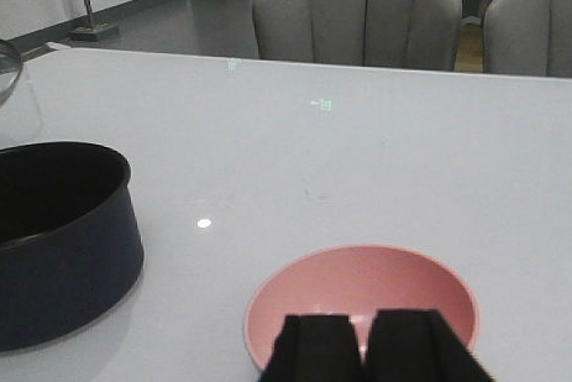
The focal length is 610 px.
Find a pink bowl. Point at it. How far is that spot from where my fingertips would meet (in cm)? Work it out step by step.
Where the fingertips would meet: at (364, 359), depth ≈ 11.7 cm
Pink bowl: at (353, 281), depth ≈ 40.9 cm
Forward = object depth - fingertip depth = 40.9 - 11.7 = 29.2 cm
Right of the fingertips ≈ 0.1 cm
Down from the fingertips ≈ 2.8 cm
Straight-line distance = sqrt(forward^2 + right^2 + down^2) = sqrt(29.2^2 + 0.1^2 + 2.8^2) = 29.3 cm
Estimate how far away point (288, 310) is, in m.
0.394
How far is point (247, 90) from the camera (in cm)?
86.6
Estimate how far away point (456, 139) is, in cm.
68.8
